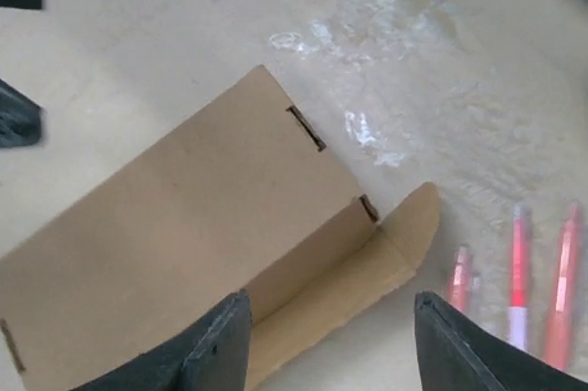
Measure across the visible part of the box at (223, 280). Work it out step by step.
True size ≈ 12.6 cm
Edge pixels: (134, 160), (284, 361)
Size in pixels = √((284 − 134)² + (361 − 160)²) = 251 px
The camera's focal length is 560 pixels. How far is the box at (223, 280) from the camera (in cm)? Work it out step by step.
Depth = focal length × true size ÷ size in pixels = 560 × 12.6 ÷ 251 = 28.1 cm
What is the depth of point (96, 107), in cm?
36.0
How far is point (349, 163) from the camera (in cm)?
31.9
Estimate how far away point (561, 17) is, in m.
0.325
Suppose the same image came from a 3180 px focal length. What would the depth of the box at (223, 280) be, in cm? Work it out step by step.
Depth = focal length × true size ÷ size in pixels = 3180 × 12.6 ÷ 251 = 159.6 cm
